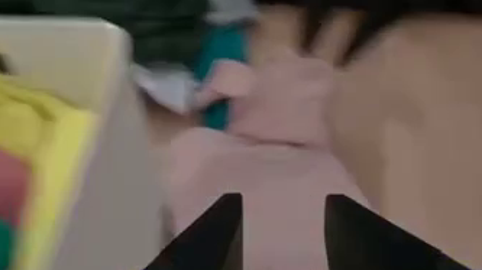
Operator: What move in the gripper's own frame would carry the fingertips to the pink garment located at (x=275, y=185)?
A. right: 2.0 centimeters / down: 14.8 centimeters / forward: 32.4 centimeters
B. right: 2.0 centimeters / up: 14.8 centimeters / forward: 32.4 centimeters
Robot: A.
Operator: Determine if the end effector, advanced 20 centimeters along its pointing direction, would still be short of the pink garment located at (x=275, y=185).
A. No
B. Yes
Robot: B.
